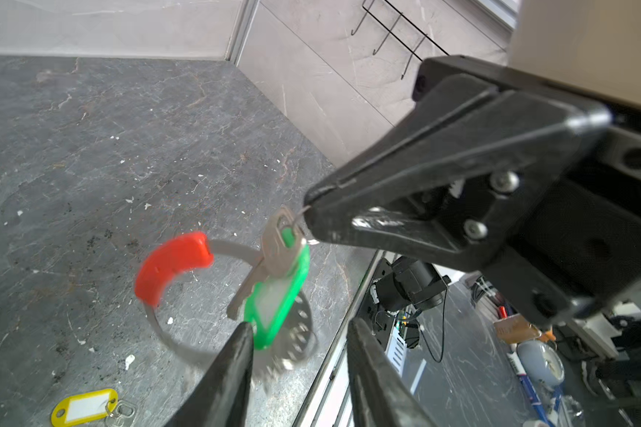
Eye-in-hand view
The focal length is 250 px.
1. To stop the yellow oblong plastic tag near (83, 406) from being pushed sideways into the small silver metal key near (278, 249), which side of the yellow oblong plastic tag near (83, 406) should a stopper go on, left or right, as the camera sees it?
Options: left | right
right
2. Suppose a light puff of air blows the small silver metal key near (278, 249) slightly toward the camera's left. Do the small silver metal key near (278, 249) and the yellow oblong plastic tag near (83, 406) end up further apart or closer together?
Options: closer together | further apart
closer together
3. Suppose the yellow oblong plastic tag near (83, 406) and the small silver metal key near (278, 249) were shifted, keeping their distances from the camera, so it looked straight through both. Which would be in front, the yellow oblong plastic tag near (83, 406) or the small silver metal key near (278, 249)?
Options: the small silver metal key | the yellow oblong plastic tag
the small silver metal key
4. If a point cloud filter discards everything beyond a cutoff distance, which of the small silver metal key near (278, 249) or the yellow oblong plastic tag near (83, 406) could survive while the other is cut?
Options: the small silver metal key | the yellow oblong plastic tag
the small silver metal key
